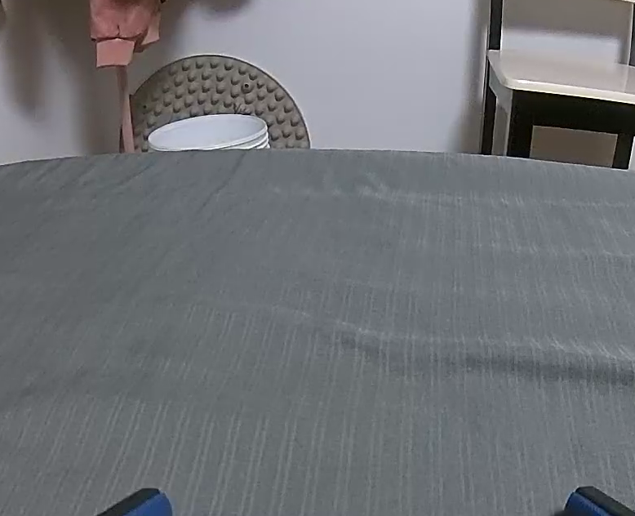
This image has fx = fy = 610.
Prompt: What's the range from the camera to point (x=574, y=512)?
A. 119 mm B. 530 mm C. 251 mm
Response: A

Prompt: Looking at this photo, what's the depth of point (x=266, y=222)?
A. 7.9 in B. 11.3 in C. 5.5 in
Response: B

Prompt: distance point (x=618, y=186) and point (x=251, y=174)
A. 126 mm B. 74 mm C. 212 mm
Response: C

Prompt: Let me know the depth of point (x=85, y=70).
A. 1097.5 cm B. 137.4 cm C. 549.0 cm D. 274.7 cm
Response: B

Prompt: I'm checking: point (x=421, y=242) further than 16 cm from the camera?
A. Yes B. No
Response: A

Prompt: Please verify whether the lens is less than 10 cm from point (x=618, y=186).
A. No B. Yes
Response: A

